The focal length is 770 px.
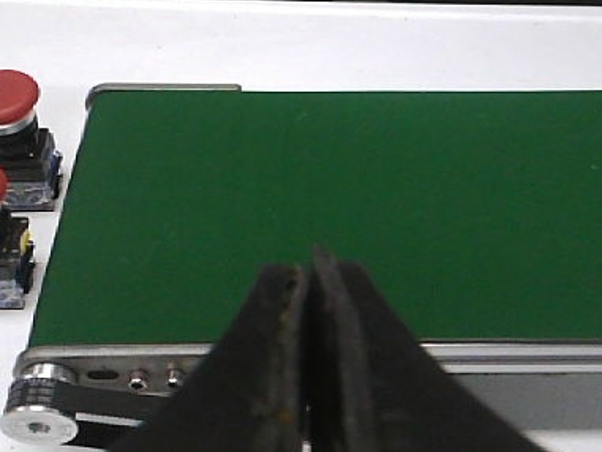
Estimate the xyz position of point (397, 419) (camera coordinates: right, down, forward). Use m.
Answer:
(0.009, 0.018, 0.076)

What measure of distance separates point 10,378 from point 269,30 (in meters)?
0.296

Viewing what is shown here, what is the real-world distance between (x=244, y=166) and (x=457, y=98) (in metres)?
0.121

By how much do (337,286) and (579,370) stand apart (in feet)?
0.793

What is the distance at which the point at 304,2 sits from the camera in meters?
0.573

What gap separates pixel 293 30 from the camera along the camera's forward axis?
1.797ft

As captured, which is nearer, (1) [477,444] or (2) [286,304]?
(1) [477,444]

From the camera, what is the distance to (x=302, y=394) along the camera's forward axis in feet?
0.324

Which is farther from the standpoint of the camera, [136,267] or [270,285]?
[136,267]

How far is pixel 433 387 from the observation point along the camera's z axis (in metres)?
0.082

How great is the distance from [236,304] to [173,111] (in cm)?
11.5

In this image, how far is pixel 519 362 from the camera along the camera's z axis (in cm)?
31.6

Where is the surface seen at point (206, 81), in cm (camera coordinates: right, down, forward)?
(-6.3, -9.6, 51.0)

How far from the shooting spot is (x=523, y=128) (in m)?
0.387

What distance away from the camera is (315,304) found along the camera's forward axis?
11.7cm

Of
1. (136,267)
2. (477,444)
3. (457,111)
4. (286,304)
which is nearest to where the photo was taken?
(477,444)

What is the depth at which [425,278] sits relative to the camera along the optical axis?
326mm

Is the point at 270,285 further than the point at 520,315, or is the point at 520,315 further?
the point at 520,315

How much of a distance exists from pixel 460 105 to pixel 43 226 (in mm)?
234

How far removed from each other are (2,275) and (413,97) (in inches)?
8.67

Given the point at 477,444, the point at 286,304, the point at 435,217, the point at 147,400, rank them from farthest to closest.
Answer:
the point at 435,217 → the point at 147,400 → the point at 286,304 → the point at 477,444

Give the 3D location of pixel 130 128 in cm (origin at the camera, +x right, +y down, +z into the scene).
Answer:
(-8.4, -4.8, 37.9)

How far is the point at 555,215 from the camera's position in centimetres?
35.0
